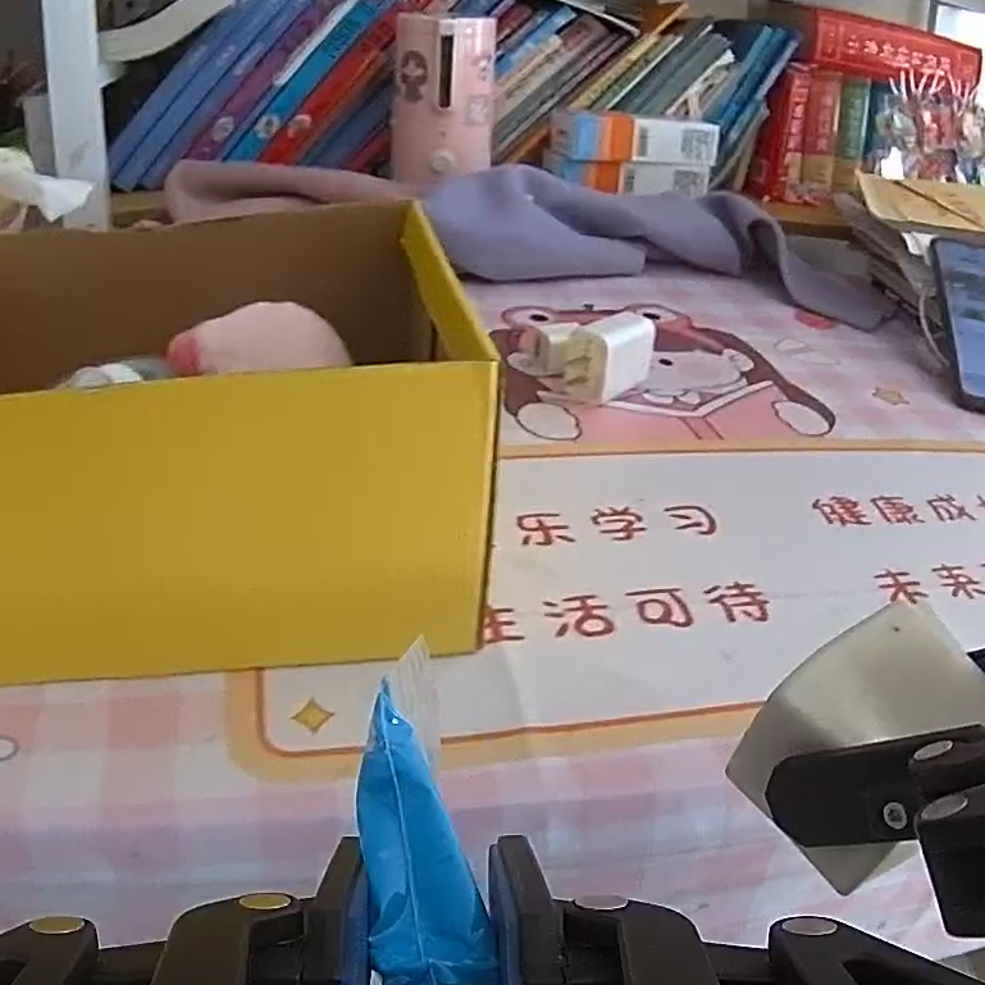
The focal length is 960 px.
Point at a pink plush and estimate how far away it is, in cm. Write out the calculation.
Location: (265, 338)
Edges: (169, 342), (337, 333)
Apparent size = √((337 − 169)² + (342 − 333)²) = 168 px
Real size ≈ 7.7 cm
Depth = focal length × real size / apparent size = 960 × 7.7 / 168 = 44.0 cm
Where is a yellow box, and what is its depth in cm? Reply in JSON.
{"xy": [170, 501], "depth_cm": 29.9}
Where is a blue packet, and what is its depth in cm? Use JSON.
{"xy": [418, 849], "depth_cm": 12.8}
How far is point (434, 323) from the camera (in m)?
0.38
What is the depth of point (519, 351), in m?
0.60
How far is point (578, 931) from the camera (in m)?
0.10
